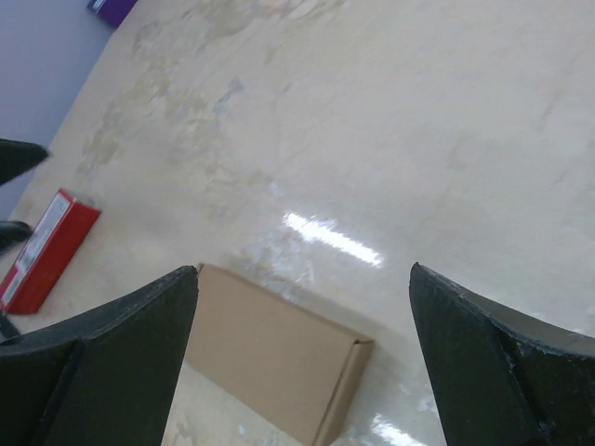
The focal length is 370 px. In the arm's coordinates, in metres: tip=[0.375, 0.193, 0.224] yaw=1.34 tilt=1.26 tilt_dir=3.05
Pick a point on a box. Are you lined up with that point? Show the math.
Box: pixel (290, 362)
Going straight down, the gripper lands at: (397, 322)
Error right in the image ≈ -0.083 m
Error up in the image ≈ -0.034 m
Image right, in the arm's axes = (cos(yaw), sin(yaw)) = (cos(1.34), sin(1.34)) = (0.229, 0.973)
Image up, in the arm's axes = (-sin(yaw), cos(yaw)) = (-0.973, 0.229)
Move = error right × image right + error up × image up = -0.083 × (0.229, 0.973) + (-0.034) × (-0.973, 0.229) = (0.014, -0.089) m
Goal = tip + move = (0.375, 0.193) + (0.014, -0.089) = (0.389, 0.104) m
Distance to move = √(0.014² + (-0.089)²) = 0.090 m
Lined up (within 0.02 m)? 0.090 ≥ 0.02, so no
